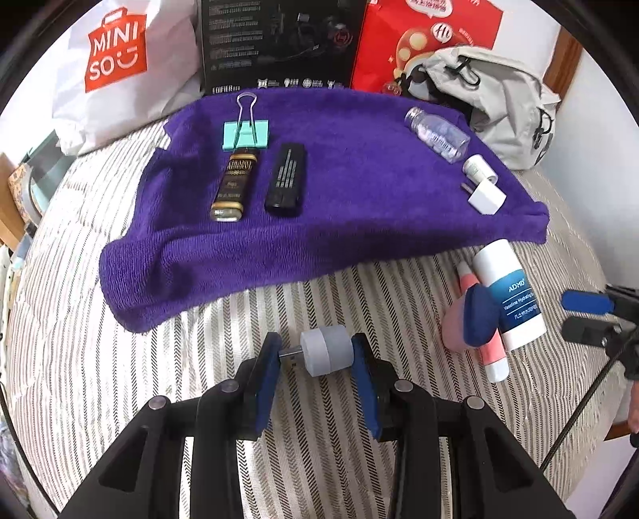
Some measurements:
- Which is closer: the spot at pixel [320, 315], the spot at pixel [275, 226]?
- the spot at pixel [275, 226]
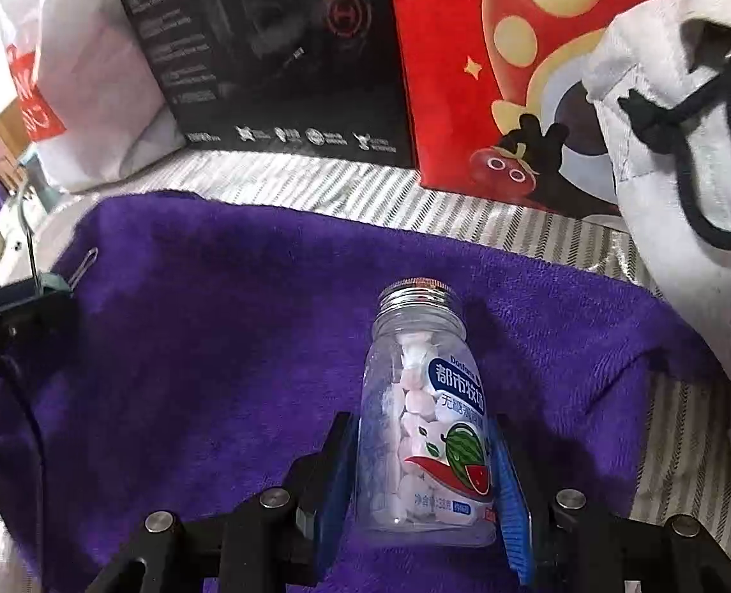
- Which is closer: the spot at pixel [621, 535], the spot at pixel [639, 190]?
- the spot at pixel [621, 535]
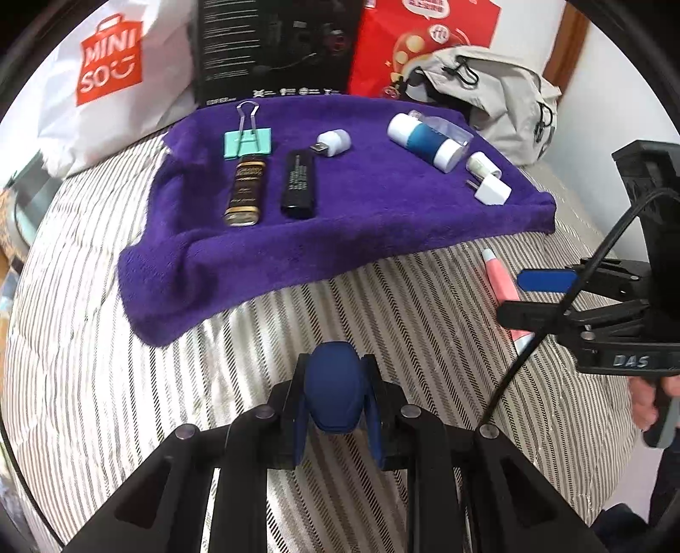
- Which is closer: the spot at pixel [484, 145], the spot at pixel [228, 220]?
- the spot at pixel [228, 220]
